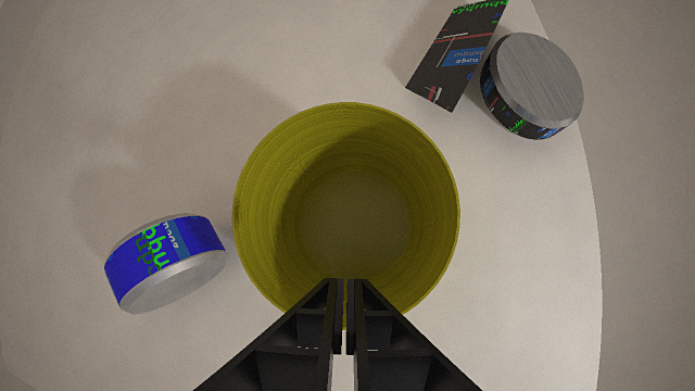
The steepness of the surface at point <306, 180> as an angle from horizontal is 80°.
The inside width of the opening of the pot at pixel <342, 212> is 10 centimeters.
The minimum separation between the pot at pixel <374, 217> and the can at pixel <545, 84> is 9 centimeters.
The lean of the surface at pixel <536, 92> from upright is 90°.
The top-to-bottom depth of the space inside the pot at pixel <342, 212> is 9 centimeters.
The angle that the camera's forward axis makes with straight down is 10°.
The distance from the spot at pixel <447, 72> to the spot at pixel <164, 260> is 22 centimeters.
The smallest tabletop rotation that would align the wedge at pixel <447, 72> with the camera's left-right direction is 59°.
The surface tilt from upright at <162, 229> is 46°.
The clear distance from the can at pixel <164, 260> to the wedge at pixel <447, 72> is 18 centimeters.
